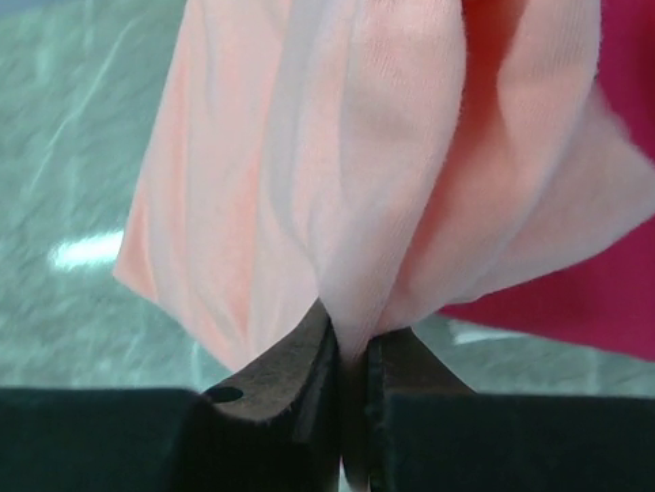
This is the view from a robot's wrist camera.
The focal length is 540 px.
Q: Depth of point (63,82) from the viewer? I need it in millimeters.
A: 307
Q: Is point (65,245) at less than 720 millimetres from the camera? (yes/no)
A: yes
Q: Estimate how far point (631,330) lies from point (457,142) in the physical scene. I need it in millimeters.
A: 169
Q: How far is point (136,150) from where the picture was taken? I need it in millimeters.
A: 306
Q: What distance separates point (631,330) from the camera? I need it in millimeters.
A: 223
